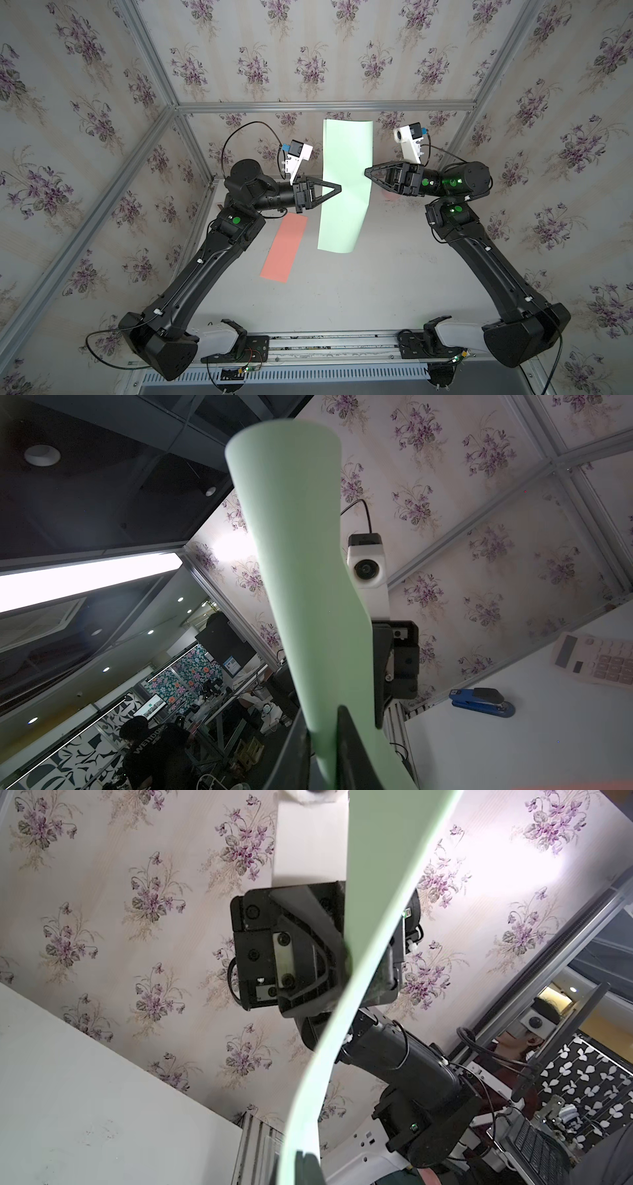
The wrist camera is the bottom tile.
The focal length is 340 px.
Guess how far the spot at pixel (420, 988) is from the lens. Answer in mm.
Answer: 757
Give me the depth of the spot at pixel (51, 926). Answer in mm.
Answer: 686
Which of the two, the spot at pixel (462, 1030) or the spot at pixel (429, 1064), is further from the camera?
Answer: spot at pixel (462, 1030)
Quick one: depth of the spot at pixel (85, 970) in mm?
Answer: 721
what depth is the spot at pixel (534, 874) at
Answer in mm.
Answer: 683
I'd like the distance from the camera to the spot at pixel (14, 818). Answer in mm.
Answer: 613
